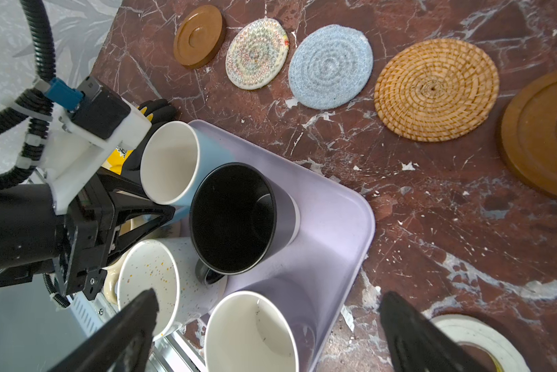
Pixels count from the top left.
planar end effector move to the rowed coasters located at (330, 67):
Right 8.7 cm / up 6.5 cm
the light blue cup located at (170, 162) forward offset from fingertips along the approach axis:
18.9 cm
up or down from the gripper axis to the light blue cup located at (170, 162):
Down
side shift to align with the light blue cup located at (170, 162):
Left 10.9 cm
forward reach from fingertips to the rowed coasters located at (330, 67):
25.1 cm
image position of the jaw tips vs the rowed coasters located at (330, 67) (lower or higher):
Lower
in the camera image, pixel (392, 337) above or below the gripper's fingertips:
Below
